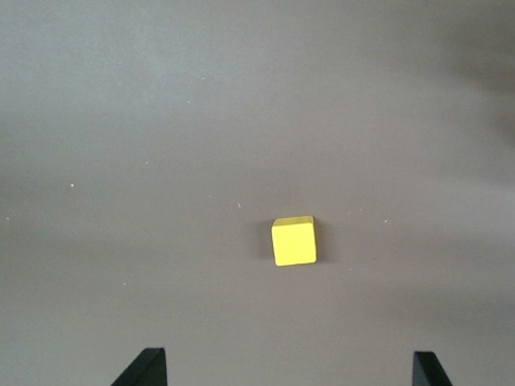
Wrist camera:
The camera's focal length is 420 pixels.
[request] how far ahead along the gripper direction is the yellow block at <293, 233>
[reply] About 342 millimetres along the axis.
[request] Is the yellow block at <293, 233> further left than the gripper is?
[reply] yep
